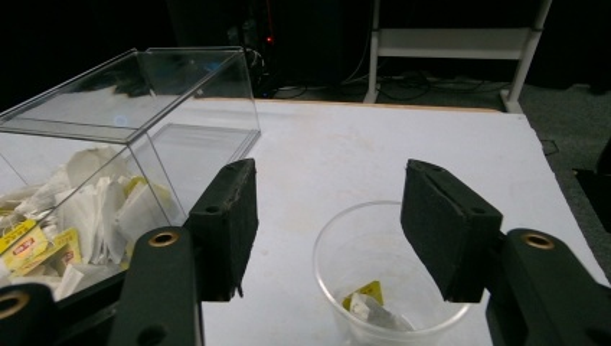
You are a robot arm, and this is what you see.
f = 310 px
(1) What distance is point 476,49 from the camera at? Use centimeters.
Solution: Looks like 161.3 centimeters.
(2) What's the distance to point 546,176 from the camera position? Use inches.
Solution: It's about 12.0 inches away.
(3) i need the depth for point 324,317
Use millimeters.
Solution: It's about 217 millimeters away.
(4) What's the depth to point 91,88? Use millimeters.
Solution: Looks like 330 millimeters.
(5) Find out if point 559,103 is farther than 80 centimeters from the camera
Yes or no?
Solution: Yes.
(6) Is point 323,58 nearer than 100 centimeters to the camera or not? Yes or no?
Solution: No.
